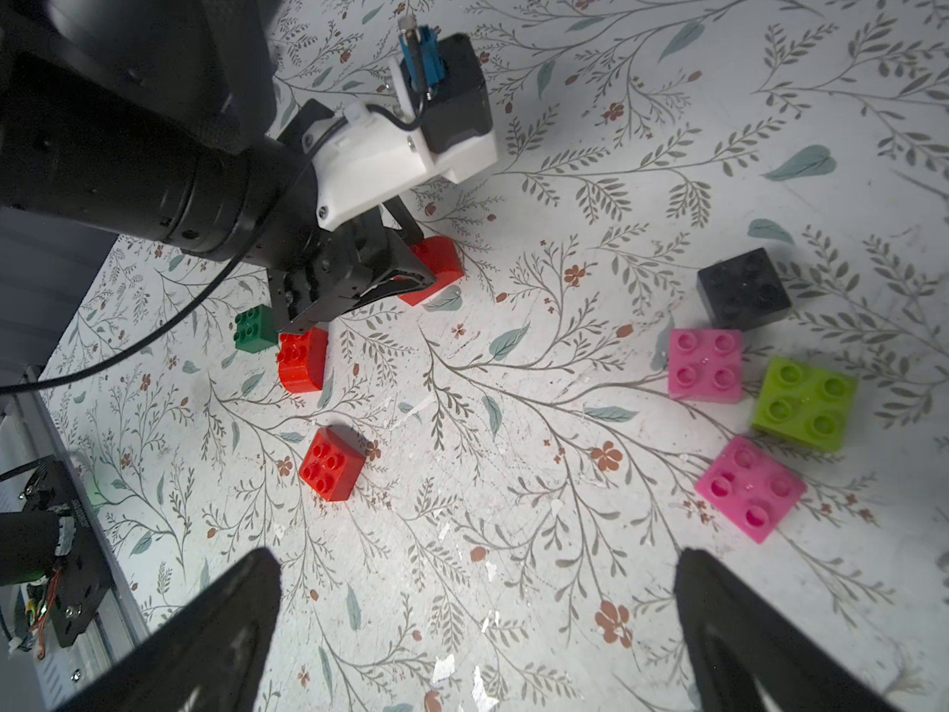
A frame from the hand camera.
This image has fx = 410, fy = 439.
(1) If the image were mirrored left-to-right, which side would the black brick near (744, 287) be on relative to the square red brick near (331, 462), right or left?
Solution: left
(2) If a robot that mixes up left and right were told to grab the one on the left in this view, which of the square red brick near (331, 462) or the black brick near (744, 287) would it grab?
Solution: the black brick
(3) Which side, right or left, should the arm veer to avoid clipping the pink brick near (706, 363)?
Solution: left
(4) If the pink brick near (706, 363) were nudged slightly rightward in the image, would it get farther sideways from the dark green brick near (255, 328)?
Solution: yes
(5) Scanning sideways across the image, starting from which edge, left or right, would the dark green brick near (255, 328) turn up later?
Solution: right
